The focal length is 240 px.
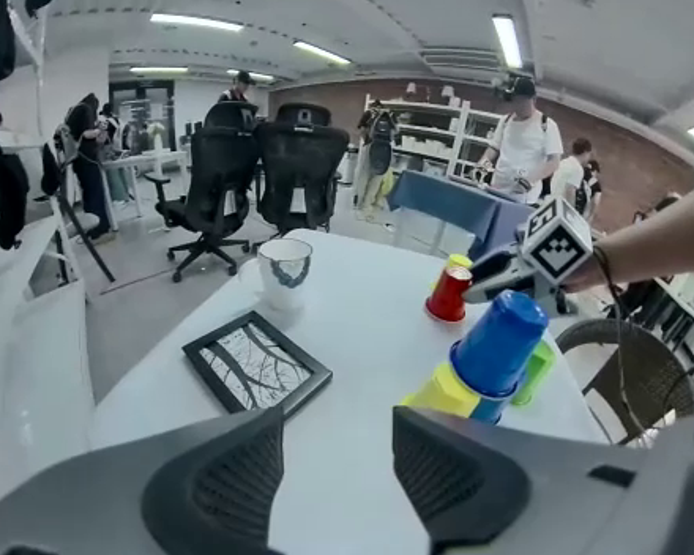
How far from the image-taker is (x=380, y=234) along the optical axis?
2746mm

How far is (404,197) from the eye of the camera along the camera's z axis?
1.680m

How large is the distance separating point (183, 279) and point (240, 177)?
0.810 m

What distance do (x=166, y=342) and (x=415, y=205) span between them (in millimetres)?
1623

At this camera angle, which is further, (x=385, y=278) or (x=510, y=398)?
(x=385, y=278)

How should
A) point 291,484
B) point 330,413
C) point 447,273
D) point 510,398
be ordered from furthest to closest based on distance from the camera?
point 447,273 > point 330,413 > point 510,398 > point 291,484

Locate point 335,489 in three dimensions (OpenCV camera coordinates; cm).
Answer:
(-0.9, 18.3, 16.2)

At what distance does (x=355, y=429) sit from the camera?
8.47 inches

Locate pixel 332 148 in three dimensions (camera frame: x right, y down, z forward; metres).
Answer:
(-0.081, -0.736, 1.274)

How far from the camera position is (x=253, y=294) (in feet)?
1.200

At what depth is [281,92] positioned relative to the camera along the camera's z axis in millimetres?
5690

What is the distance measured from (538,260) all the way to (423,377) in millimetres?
207

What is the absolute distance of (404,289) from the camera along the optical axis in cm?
46.2

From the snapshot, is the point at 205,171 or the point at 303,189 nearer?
the point at 205,171

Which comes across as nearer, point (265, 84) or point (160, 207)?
point (160, 207)

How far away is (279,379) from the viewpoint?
244 mm

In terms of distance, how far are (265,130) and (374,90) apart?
4.751 meters

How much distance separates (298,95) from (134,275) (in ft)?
20.915

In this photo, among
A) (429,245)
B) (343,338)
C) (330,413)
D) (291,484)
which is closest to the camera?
(291,484)

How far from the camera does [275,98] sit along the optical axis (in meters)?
5.803

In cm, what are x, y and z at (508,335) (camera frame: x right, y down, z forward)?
(12.4, 4.3, 16.0)

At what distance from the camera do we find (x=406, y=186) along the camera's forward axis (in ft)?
5.472

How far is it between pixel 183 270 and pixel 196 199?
0.620 m
